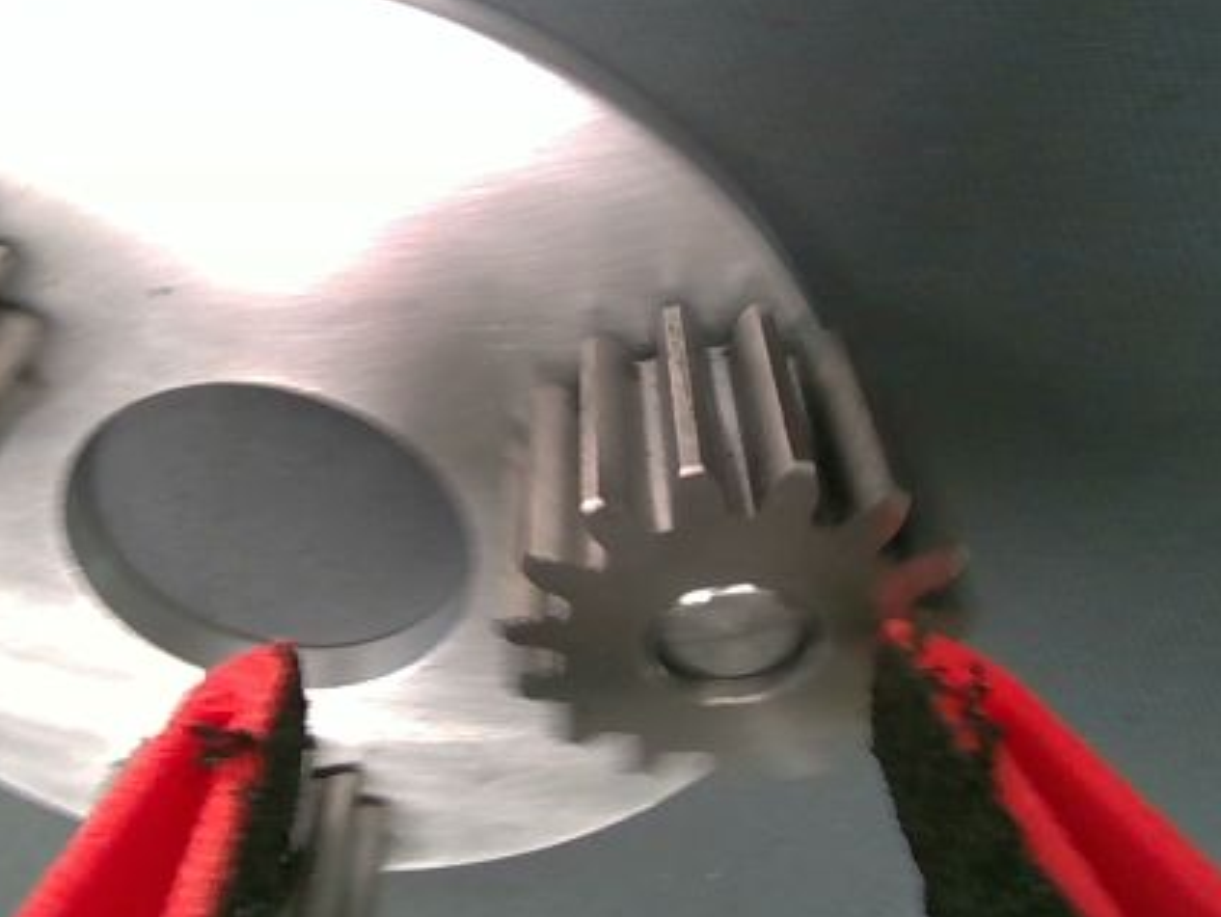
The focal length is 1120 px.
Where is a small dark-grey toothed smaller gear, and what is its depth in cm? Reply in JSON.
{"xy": [719, 510], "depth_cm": 9.5}
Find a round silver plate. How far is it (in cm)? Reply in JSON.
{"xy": [325, 183], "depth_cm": 10.7}
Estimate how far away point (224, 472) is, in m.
0.138
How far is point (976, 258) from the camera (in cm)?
11.6
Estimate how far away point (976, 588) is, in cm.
14.3
